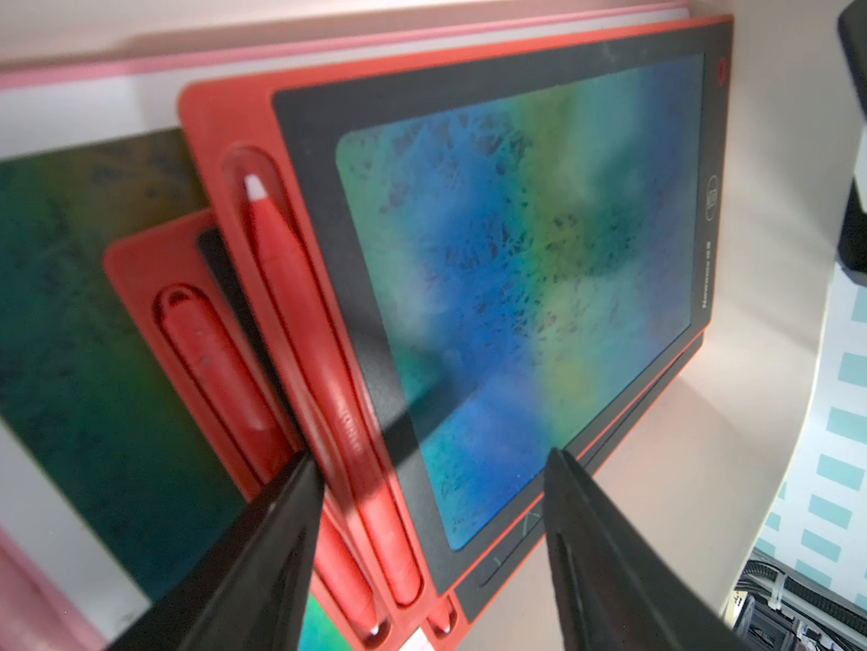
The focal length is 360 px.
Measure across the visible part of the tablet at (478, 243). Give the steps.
Real size ≈ 15.0 cm
Edges: (454, 53), (515, 524)
Size in the image = √((515 − 454)² + (524 − 53)²) = 475 px
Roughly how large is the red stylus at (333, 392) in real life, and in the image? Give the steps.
Real size ≈ 12.4 cm
Edges: (249, 176), (414, 600)
Size in the image = √((414 − 249)² + (600 − 176)²) = 455 px
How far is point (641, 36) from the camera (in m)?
0.12
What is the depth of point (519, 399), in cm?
13.1
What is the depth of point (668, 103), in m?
0.14
